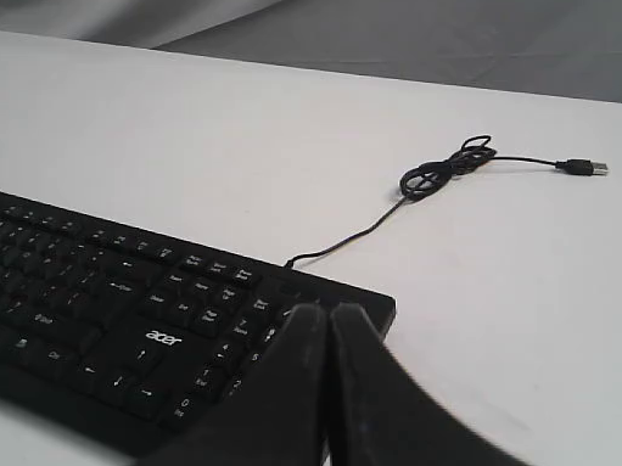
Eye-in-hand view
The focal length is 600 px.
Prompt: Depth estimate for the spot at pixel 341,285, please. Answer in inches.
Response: Close to 14.4 in.

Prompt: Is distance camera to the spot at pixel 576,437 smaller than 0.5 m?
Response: Yep.

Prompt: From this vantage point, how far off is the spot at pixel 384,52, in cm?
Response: I'd estimate 96.7 cm.

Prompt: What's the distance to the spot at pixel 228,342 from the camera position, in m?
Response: Close to 0.334 m.

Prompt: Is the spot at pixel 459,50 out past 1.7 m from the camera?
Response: Nope.

